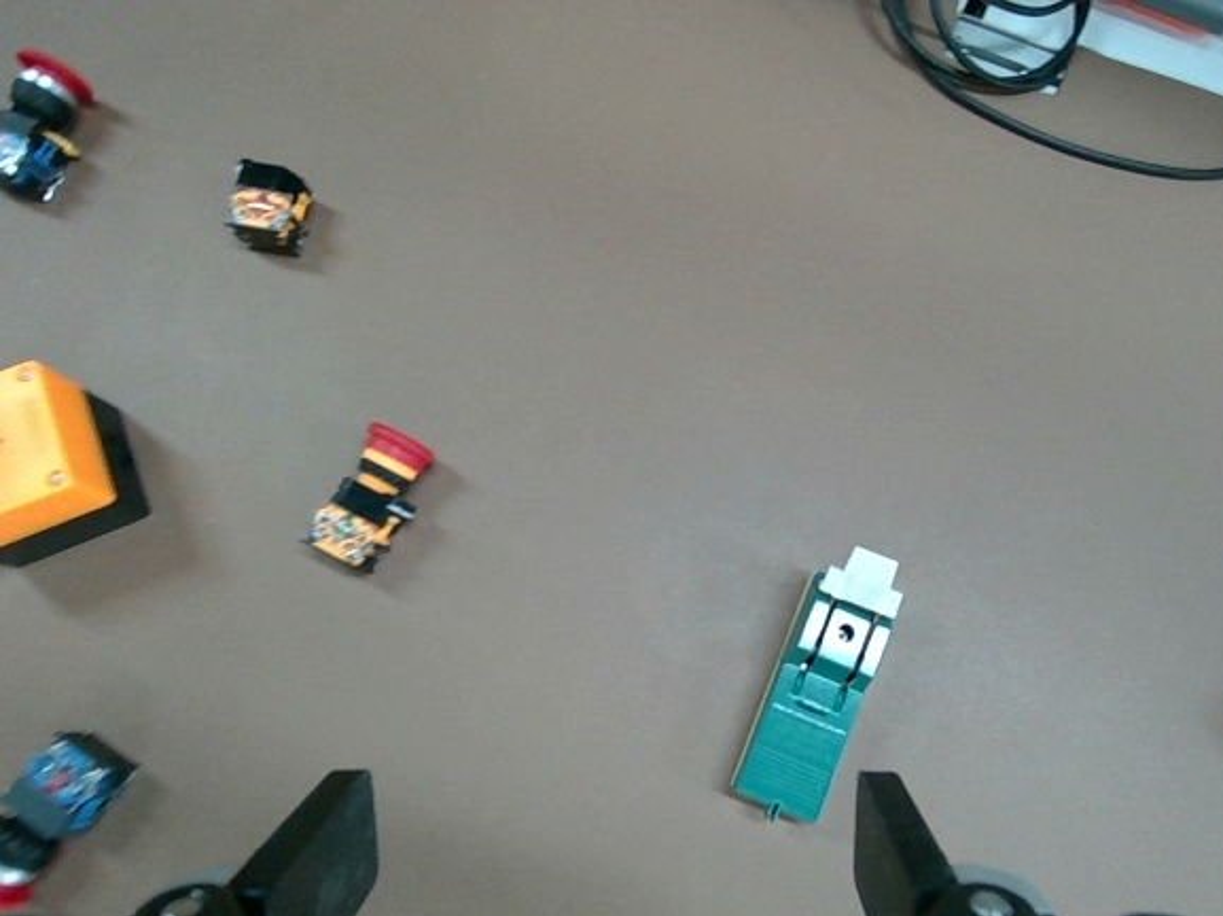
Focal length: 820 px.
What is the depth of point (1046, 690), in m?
0.44
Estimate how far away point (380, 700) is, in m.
0.43
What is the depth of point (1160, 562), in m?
0.46
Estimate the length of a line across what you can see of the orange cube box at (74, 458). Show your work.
Actual size: about 8.6 cm
Edge pixels: (74, 382), (74, 543)
Size in pixels = 543 - 382 = 161 px
